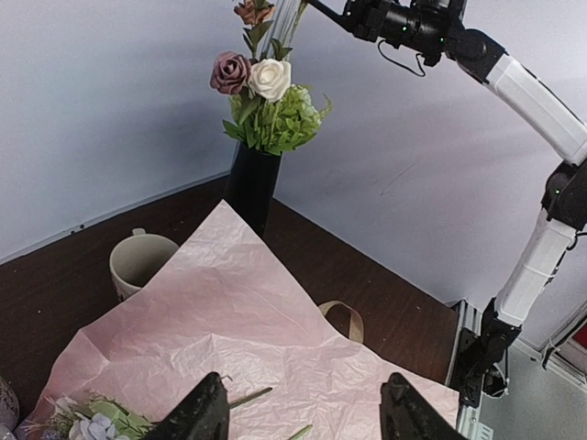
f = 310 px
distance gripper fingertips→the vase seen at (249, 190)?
44 cm
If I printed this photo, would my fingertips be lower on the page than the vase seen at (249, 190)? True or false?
true
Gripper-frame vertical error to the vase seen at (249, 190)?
7 cm down
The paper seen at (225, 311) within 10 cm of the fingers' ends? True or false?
false
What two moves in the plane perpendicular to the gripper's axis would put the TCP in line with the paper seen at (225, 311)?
10 cm to the left / 16 cm down
